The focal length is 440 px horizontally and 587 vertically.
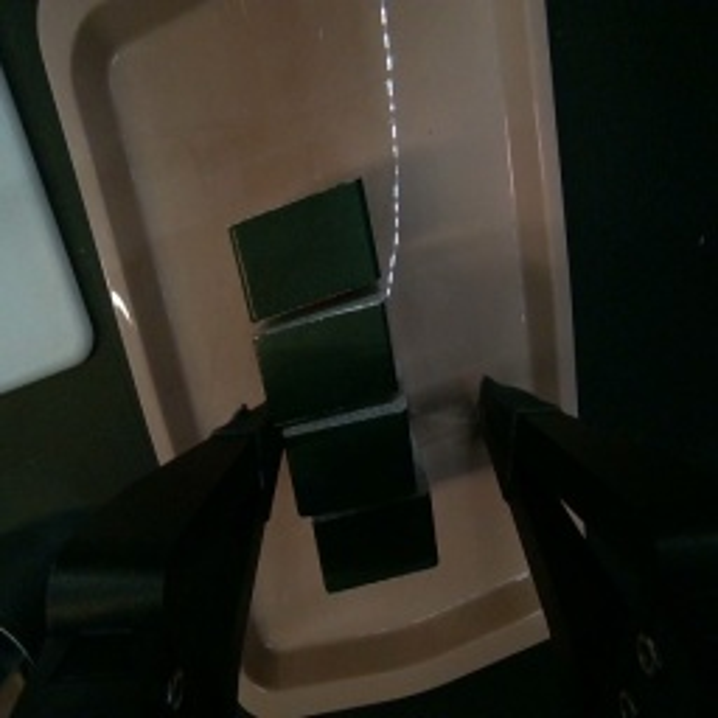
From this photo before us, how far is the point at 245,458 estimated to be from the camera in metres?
0.109

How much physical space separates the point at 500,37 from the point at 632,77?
0.170ft

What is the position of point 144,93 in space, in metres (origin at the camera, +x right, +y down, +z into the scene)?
(-0.076, -0.069, 0.151)

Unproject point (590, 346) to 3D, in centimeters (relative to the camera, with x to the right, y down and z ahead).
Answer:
(9.3, -0.4, 17.7)

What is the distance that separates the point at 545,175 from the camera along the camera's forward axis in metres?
0.158

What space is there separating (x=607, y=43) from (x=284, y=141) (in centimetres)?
11.9

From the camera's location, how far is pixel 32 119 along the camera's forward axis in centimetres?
15.1

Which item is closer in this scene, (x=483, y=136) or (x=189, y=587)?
(x=189, y=587)

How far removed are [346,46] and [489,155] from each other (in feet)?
0.193

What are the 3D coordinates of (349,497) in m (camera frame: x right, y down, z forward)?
(-0.004, 0.032, 0.136)

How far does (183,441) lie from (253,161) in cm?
8.4

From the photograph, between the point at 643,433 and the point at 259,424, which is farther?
the point at 643,433

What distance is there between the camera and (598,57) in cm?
15.7

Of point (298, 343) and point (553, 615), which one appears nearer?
point (553, 615)

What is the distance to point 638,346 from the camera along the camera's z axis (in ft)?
0.585

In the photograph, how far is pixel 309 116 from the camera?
0.509 ft

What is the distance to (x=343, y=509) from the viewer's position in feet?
0.450

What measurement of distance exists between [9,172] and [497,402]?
0.578ft

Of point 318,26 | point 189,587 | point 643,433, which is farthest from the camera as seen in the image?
point 643,433

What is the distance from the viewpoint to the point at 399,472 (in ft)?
0.440

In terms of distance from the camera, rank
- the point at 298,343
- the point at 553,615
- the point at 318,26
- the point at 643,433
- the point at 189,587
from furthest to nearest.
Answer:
the point at 643,433 > the point at 318,26 > the point at 298,343 > the point at 553,615 > the point at 189,587

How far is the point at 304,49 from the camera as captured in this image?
151 millimetres

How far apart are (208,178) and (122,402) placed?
0.243ft
